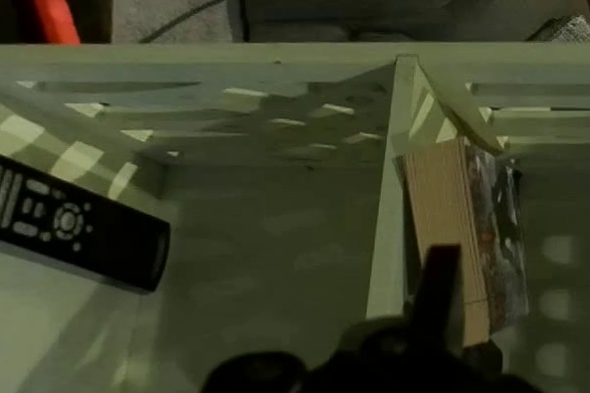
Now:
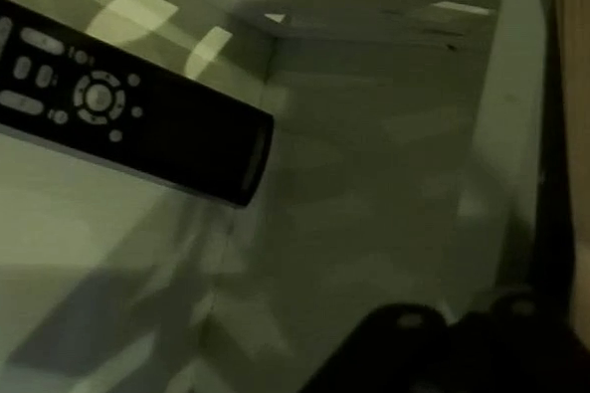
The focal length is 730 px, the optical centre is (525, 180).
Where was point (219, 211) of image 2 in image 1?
[130, 298]
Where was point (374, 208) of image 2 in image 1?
[260, 281]
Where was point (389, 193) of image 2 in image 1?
[270, 269]
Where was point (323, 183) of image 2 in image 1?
[217, 268]
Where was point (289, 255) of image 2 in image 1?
[192, 323]
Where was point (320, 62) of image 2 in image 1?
[206, 181]
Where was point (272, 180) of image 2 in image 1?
[172, 270]
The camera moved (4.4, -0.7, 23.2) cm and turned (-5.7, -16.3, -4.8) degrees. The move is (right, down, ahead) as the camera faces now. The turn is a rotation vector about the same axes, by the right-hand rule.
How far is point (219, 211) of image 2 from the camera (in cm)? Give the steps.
Match in image 1: (130, 298)
Lens distortion: small
With the camera's turn undone = (130, 298) rotated by (5.7, 16.3, 4.8) degrees = (366, 194)
Shift in x = 366 - 219 = 147 px
Pixels from centre = 366 - 525 = -159 px
Depth = (focal length * move right - pixels from centre * move ahead) / shift = (730 * 4.4 - (-159) * 23.2) / 147 = (3212 - (-3688.8)) / 147 = 6900.8 / 147 = 46.9 cm
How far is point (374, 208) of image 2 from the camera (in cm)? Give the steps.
Match in image 1: (260, 281)
Lens distortion: small
With the camera's turn undone = (260, 281) rotated by (5.7, 16.3, 4.8) degrees = (475, 191)
Shift in x = 475 - 374 = 101 px
Pixels from centre = 475 - 525 = -50 px
Depth = (focal length * move right - pixels from centre * move ahead) / shift = (730 * 4.4 - (-50) * 23.2) / 101 = (3212 - (-1160)) / 101 = 4372 / 101 = 43.3 cm
